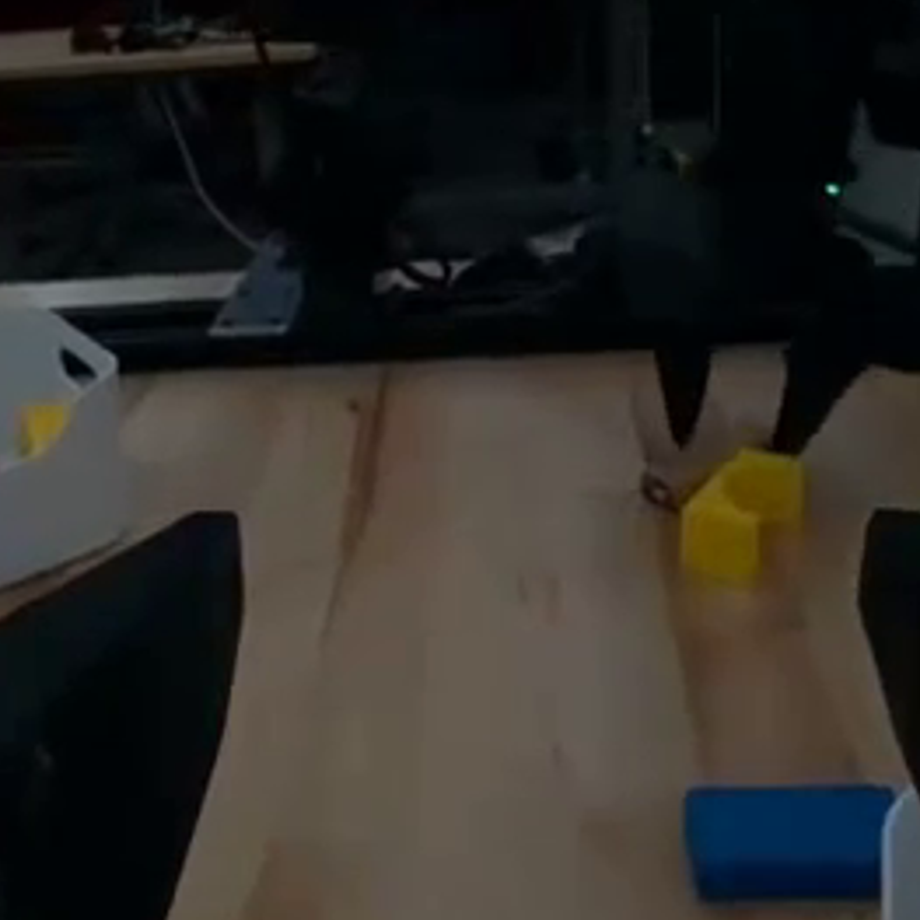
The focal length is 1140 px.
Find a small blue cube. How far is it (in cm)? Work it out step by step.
Position in the image: (785, 841)
Edges: (788, 788), (788, 900)
Size in the image = 900 - 788 = 112 px
Real size ≈ 3.0 cm
Depth = focal length · real size / size in the image = 1140 · 3.0 / 112 = 30.5 cm
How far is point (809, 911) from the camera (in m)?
0.31
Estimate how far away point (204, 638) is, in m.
0.09
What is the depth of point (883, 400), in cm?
59.9
